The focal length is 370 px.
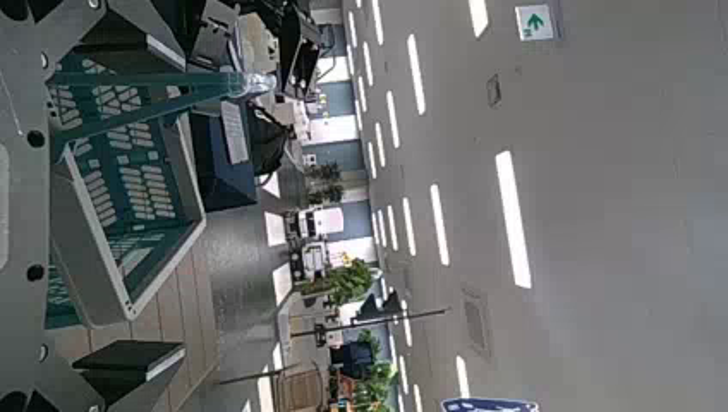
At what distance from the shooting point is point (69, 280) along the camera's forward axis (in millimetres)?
231

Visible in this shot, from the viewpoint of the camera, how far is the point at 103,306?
0.240m

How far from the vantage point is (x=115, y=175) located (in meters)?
0.402

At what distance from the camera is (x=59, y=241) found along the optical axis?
0.224 meters

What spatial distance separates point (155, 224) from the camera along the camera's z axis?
42.3 centimetres

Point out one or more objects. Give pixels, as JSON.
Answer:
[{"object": "mesh wall", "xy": [121, 189]}]

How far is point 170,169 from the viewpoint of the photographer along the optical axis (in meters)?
0.402

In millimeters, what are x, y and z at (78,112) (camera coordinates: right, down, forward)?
(-291, -97, 372)

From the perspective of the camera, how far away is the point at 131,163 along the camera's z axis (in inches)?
15.91

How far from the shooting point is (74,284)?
23.3cm
